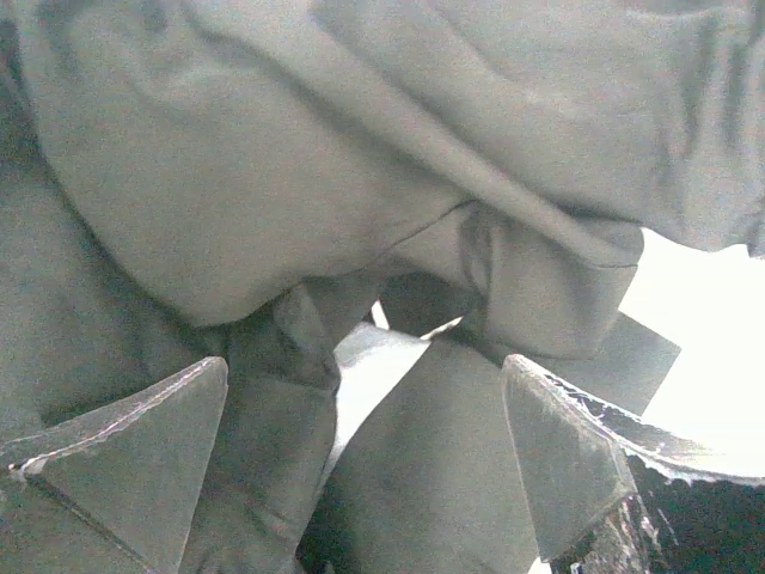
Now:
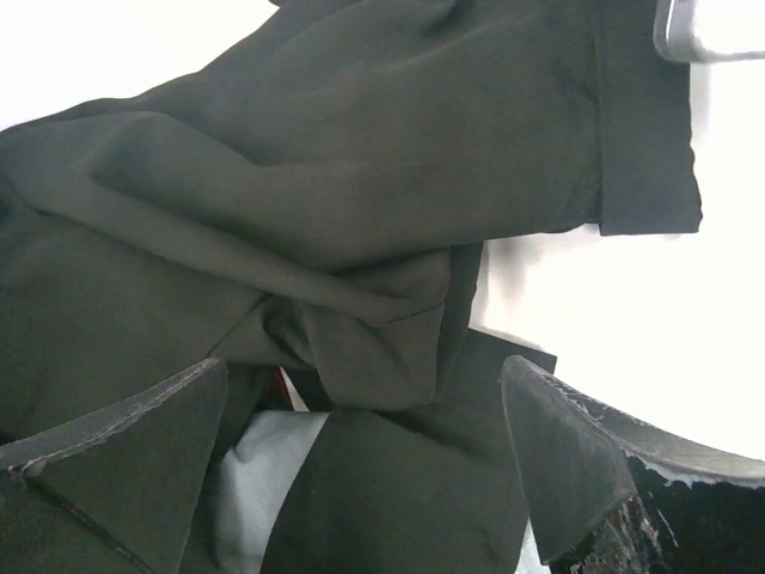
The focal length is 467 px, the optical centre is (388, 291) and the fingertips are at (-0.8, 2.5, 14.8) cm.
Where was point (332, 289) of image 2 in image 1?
[553, 220]
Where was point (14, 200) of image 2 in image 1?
[181, 13]
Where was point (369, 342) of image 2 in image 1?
[561, 282]
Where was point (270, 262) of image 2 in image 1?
[495, 172]
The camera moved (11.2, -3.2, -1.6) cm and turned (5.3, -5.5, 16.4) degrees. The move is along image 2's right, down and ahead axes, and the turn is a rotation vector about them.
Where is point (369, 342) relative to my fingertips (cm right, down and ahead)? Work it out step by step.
Same point in image 1: (561, 282)
Lens distortion: small
Without the rotation = (561, 282) rotated by (-5.3, 5.5, -16.4) degrees = (609, 268)
Shift in x = 609 - 369 = 240 px
Pixels from centre = 609 - 388 = 221 px
Depth = (focal length * move right - pixels from centre * move ahead) / shift = (467 * 11.2 - 221 * (-1.6)) / 240 = (5230.4 - (-353.6)) / 240 = 5584 / 240 = 23.3 cm
Right of the camera = (x - centre x) * depth / focal length = (369 - 388) * 23.3 / 467 = -0.9 cm
Down from the camera = (y - centre y) * depth / focal length = (342 - 291) * 23.3 / 467 = 2.5 cm
Offset = (right, down, depth) - fingertips = (-0.9, 2.5, 23.3) - (-0.8, 2.5, 14.8) = (-0.1, 0.0, 8.5) cm
Between the fingers? no
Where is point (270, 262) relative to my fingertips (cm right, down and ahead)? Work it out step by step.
Same point in image 1: (495, 172)
Lens distortion: small
Without the rotation = (495, 172) rotated by (-5.3, 5.5, -16.4) degrees = (508, 183)
Shift in x = 508 - 270 = 238 px
Pixels from centre = 508 - 388 = 120 px
Depth = (focal length * move right - pixels from centre * move ahead) / shift = (467 * 11.2 - 120 * (-1.6)) / 238 = (5230.4 - (-192)) / 238 = 5422.4 / 238 = 22.8 cm
Right of the camera = (x - centre x) * depth / focal length = (270 - 388) * 22.8 / 467 = -5.8 cm
Down from the camera = (y - centre y) * depth / focal length = (262 - 291) * 22.8 / 467 = -1.4 cm
Offset = (right, down, depth) - fingertips = (-5.8, -1.4, 22.8) - (-0.8, 2.5, 14.8) = (-5.0, -3.9, 8.0) cm
Between the fingers? no
